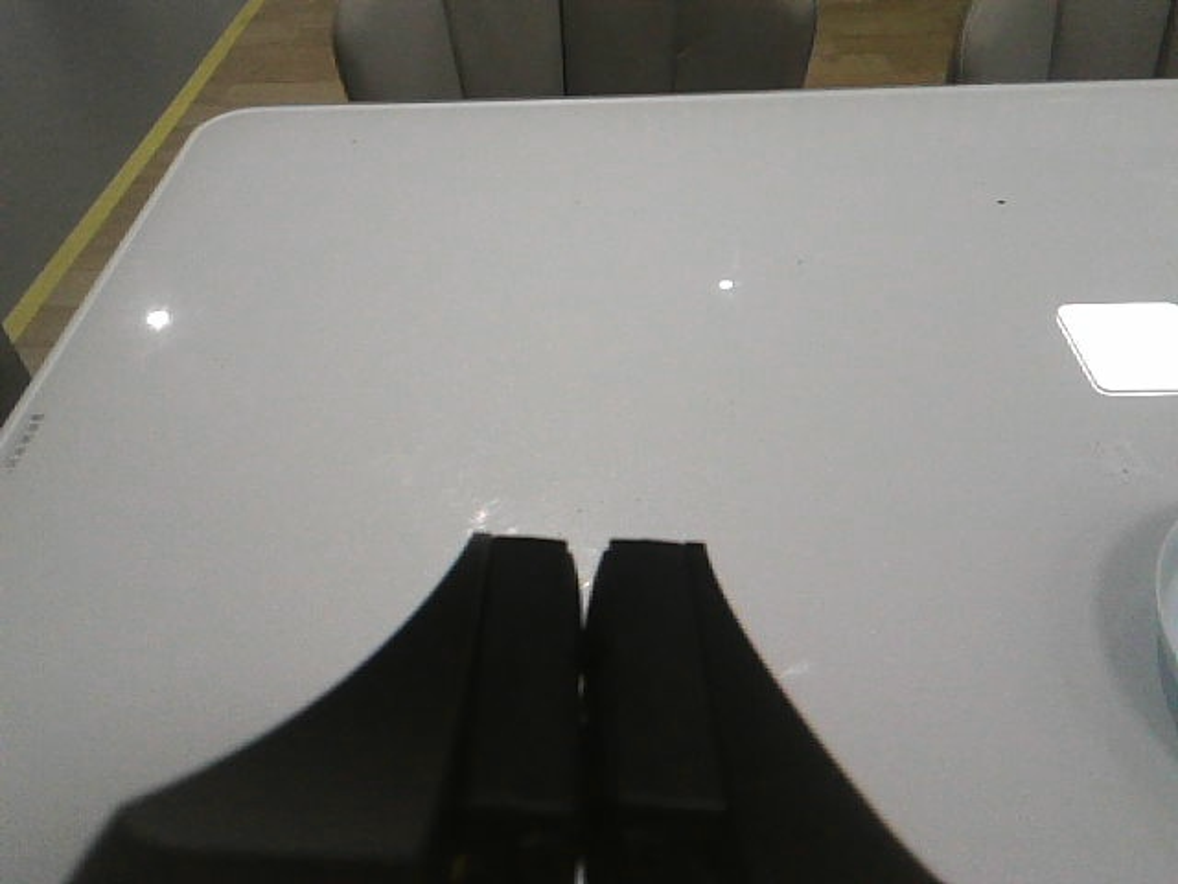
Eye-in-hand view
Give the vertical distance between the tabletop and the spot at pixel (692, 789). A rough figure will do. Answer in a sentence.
Measured up from the tabletop, the spot at pixel (692, 789) is at 0.28m.
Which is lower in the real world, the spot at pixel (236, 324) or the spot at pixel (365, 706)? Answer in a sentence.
The one that's lower is the spot at pixel (236, 324).
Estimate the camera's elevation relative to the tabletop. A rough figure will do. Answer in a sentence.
The lens's height over the tabletop is 0.36m.
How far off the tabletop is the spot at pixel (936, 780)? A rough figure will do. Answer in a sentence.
Measured up from the tabletop, the spot at pixel (936, 780) is at 0.00m.
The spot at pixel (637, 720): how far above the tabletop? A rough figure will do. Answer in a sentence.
Measured up from the tabletop, the spot at pixel (637, 720) is at 0.28m.
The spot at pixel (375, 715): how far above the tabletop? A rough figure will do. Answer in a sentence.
Measured up from the tabletop, the spot at pixel (375, 715) is at 0.29m.
